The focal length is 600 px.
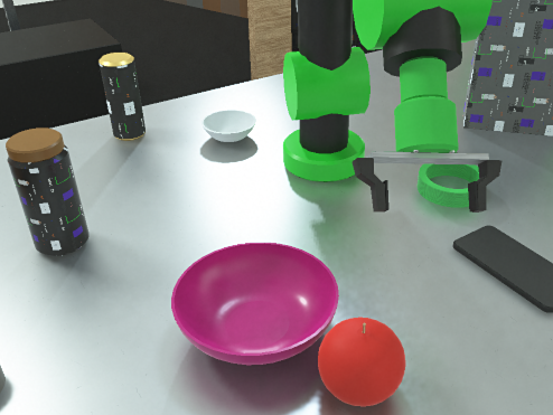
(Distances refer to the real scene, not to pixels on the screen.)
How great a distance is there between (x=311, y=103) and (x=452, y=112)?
0.311 m

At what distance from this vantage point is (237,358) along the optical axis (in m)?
0.546

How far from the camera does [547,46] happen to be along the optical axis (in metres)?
0.906

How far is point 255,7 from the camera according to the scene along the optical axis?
2542 millimetres

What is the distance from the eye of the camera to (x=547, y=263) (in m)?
0.696

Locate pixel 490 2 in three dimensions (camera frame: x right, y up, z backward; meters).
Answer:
(0.195, 0.186, -0.534)

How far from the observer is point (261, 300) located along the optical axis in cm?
66.4

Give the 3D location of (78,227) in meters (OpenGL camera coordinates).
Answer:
(-0.241, -0.025, -0.740)

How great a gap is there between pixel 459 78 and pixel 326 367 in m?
0.850

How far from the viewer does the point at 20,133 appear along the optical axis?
699mm

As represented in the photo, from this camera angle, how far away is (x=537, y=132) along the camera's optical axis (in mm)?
984

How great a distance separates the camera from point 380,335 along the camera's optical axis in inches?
20.58
